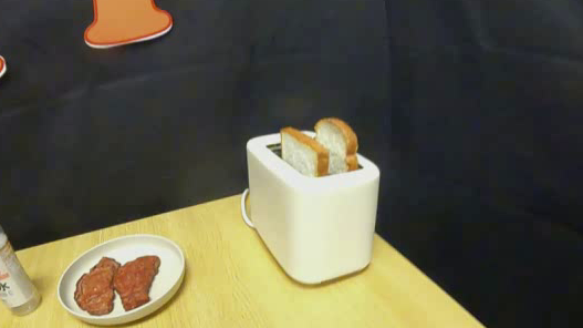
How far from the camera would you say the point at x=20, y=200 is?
54.9 cm
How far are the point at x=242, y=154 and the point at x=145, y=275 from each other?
36.1 cm
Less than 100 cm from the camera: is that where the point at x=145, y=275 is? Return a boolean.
true
